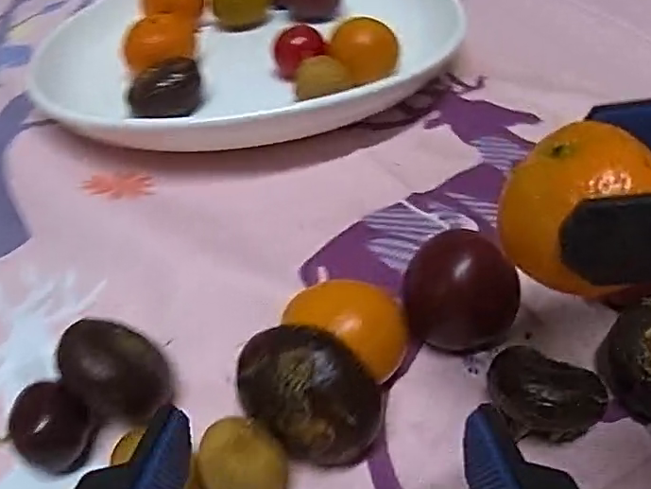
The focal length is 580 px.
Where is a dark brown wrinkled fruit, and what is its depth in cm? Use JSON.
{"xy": [304, 383], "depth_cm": 14.5}
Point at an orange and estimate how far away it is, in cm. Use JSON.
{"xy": [362, 314], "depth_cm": 16.6}
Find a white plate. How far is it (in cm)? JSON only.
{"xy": [78, 79], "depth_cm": 31.2}
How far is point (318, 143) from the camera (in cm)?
27.0
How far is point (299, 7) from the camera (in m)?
0.35
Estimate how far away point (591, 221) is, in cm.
10.0
